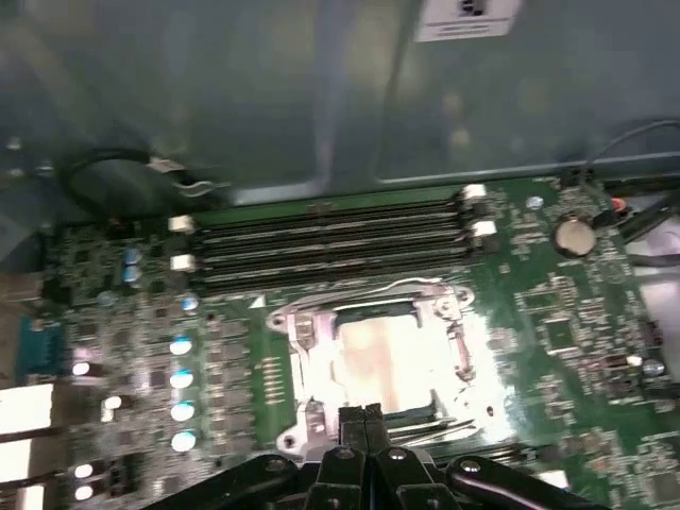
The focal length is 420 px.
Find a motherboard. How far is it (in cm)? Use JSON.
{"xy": [478, 308], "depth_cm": 21.3}
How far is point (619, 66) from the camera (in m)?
0.160
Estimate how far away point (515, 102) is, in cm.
17.4
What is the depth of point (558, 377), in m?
0.204
